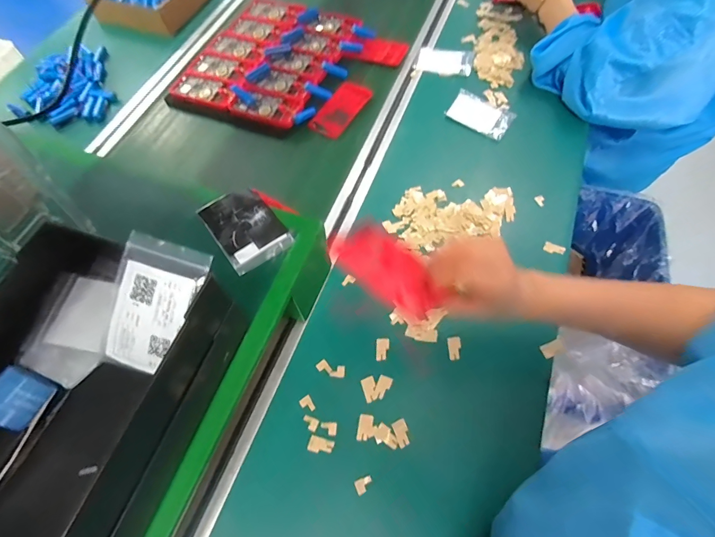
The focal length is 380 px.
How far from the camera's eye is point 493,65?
701 mm

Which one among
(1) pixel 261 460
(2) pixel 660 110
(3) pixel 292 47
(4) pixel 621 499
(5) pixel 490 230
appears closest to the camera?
(4) pixel 621 499

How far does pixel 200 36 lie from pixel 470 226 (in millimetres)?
669

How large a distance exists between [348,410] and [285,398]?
7.6 centimetres

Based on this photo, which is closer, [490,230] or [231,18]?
[490,230]

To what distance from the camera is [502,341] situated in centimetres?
47.4

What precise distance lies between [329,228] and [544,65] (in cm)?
47.1

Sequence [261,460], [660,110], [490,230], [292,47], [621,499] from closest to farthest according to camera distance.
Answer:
[621,499] → [261,460] → [490,230] → [660,110] → [292,47]

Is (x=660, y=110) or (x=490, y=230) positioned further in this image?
(x=660, y=110)

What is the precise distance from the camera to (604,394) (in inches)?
22.79

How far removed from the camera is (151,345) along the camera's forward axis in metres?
0.292

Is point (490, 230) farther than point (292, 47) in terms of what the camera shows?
No

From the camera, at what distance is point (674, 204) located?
83.3 cm

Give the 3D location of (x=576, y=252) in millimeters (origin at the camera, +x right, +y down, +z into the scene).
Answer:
(468, -33, 817)

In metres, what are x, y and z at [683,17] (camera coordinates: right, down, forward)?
(0.445, -0.342, 0.521)

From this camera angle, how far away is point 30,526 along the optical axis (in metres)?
0.342

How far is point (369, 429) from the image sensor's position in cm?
43.6

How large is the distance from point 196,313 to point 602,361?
61.3 centimetres

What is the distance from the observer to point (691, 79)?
58.7 cm

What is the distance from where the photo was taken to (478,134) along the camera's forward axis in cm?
63.6

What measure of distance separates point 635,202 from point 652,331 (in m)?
0.485

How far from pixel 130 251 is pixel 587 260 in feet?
2.742

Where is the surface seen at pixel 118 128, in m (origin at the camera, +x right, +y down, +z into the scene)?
(-0.419, -0.245, 0.668)
